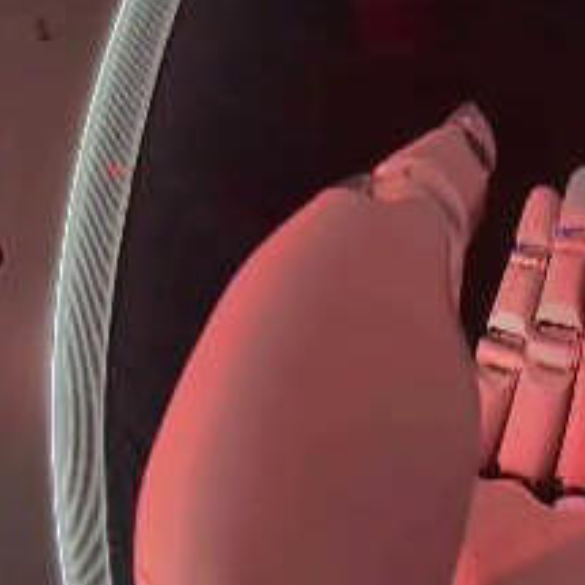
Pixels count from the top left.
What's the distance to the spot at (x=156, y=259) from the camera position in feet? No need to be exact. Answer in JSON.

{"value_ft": 4}

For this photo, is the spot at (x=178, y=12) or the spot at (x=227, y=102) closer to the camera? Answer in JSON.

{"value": "spot at (x=227, y=102)"}

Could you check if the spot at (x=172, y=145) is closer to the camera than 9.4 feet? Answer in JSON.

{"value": true}

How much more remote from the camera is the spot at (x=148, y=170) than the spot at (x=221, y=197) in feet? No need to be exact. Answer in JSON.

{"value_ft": 1}

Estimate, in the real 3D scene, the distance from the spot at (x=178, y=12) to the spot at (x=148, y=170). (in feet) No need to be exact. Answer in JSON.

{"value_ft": 2}

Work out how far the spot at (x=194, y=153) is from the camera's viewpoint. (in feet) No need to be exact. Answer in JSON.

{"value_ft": 4}

